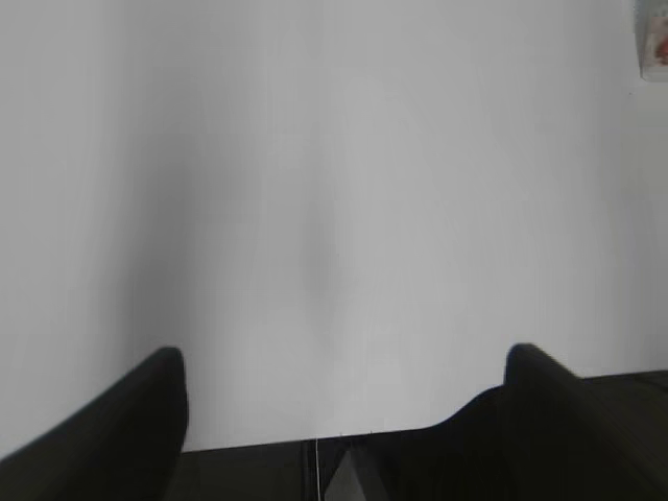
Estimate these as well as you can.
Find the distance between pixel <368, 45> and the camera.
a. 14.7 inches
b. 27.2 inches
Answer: a.
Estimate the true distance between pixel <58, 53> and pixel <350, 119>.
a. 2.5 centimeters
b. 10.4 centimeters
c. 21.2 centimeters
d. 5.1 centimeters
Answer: c.
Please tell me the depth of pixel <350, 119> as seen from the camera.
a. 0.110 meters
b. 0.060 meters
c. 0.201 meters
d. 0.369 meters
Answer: d.
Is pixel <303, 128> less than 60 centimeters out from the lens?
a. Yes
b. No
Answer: a.
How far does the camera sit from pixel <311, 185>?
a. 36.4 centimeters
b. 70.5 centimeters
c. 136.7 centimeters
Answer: a.
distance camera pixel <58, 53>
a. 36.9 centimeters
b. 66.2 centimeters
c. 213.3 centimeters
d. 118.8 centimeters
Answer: a.
